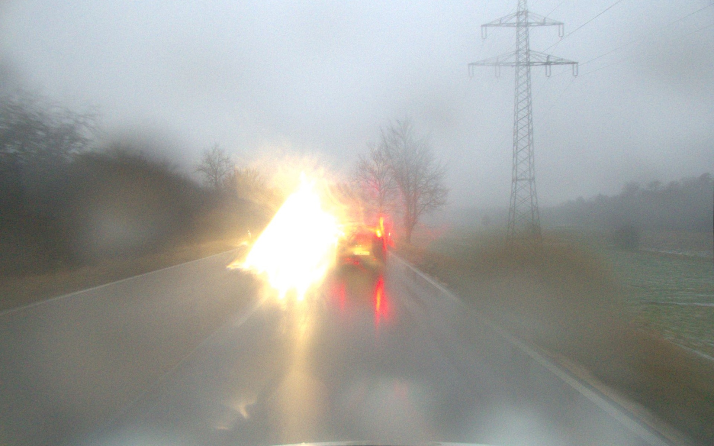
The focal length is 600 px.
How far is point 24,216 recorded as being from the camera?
20.0 meters

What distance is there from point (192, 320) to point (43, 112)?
53.4 feet

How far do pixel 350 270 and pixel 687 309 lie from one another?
22654mm

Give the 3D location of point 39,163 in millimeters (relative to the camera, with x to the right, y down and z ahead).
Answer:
(-11264, -1853, 20890)

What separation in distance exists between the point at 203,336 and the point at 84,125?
18158mm

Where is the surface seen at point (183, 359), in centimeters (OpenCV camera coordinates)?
(-200, 149, 670)

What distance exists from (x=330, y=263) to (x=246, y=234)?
2290 cm

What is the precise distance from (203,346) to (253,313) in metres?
2.61

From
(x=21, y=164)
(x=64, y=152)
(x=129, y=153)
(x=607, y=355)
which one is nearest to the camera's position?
(x=607, y=355)

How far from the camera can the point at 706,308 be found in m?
32.7

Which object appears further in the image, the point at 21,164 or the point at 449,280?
the point at 21,164

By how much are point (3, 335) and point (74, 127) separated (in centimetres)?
1677

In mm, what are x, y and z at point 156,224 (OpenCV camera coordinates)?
(-10055, 231, 29226)

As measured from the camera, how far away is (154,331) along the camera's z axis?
8200mm

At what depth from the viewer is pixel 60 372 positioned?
6123 millimetres

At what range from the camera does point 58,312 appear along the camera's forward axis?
32.8 ft

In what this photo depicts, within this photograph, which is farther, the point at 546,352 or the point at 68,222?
the point at 68,222

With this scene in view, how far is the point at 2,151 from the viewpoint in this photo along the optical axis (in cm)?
2125

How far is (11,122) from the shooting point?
20.1 m

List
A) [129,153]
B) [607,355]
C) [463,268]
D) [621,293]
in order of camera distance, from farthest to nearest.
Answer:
1. [621,293]
2. [129,153]
3. [463,268]
4. [607,355]

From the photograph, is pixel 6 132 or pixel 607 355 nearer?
pixel 607 355

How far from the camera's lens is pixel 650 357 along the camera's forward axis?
6762 mm

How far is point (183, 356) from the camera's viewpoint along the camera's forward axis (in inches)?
267
